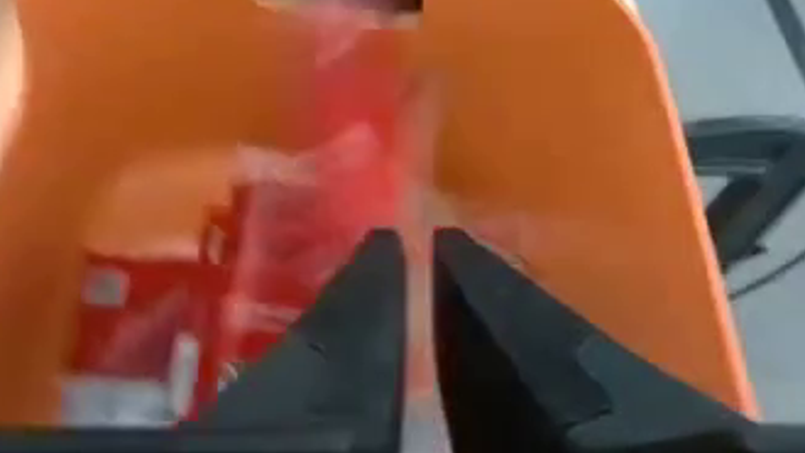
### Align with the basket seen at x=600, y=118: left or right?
right

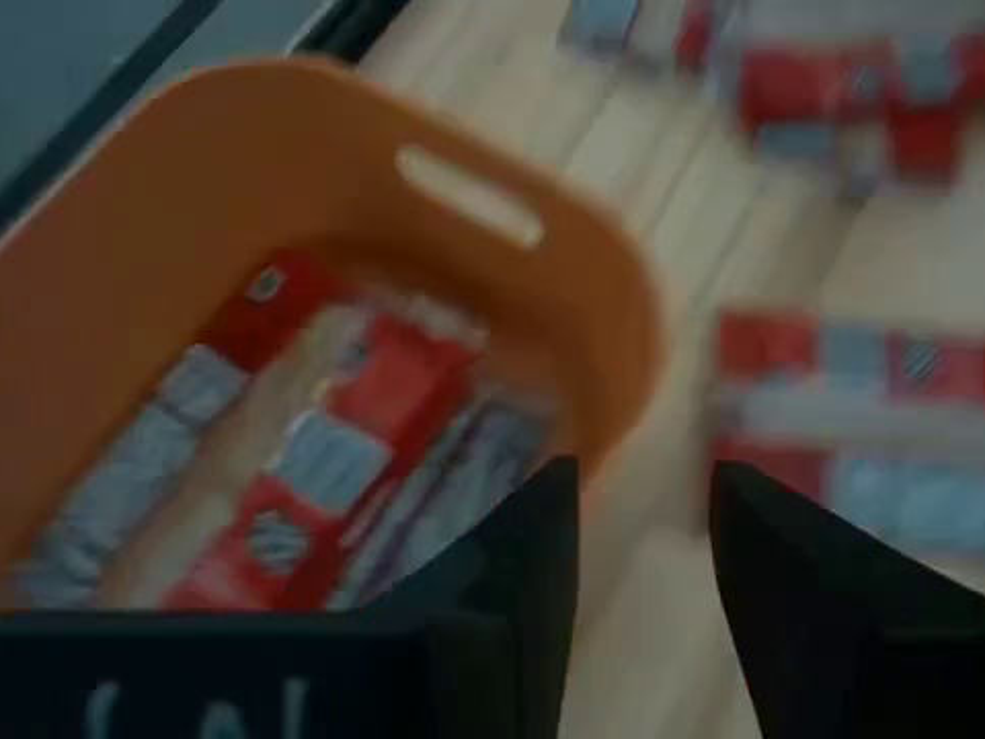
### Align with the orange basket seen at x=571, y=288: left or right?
left

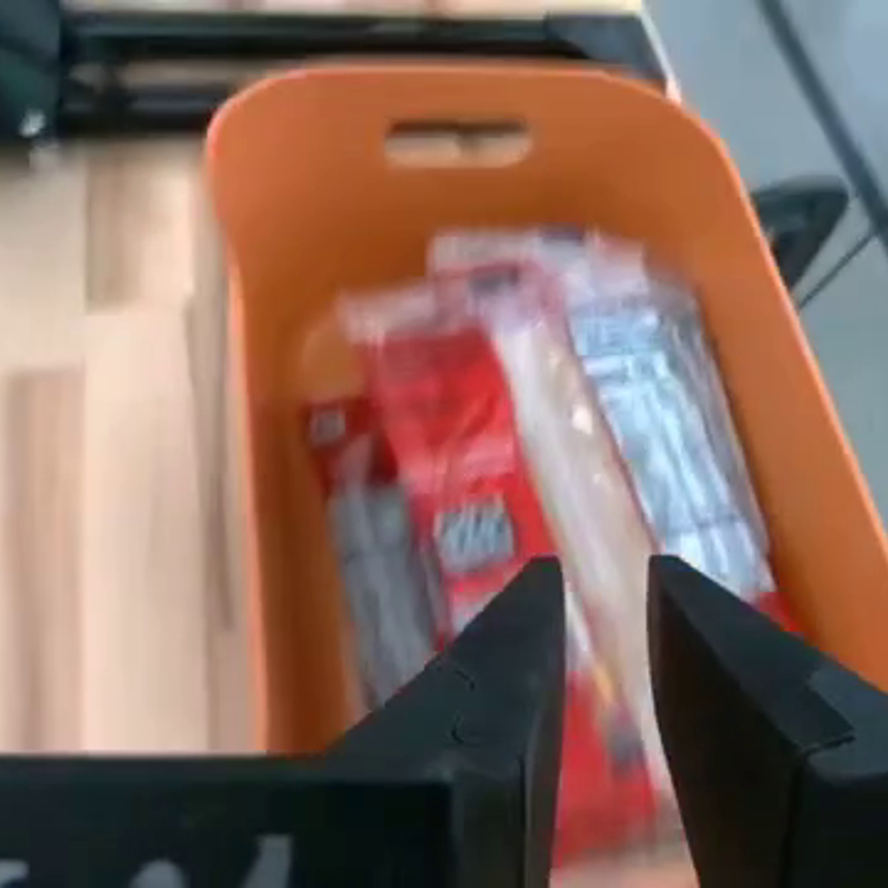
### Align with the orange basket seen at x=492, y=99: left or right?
left

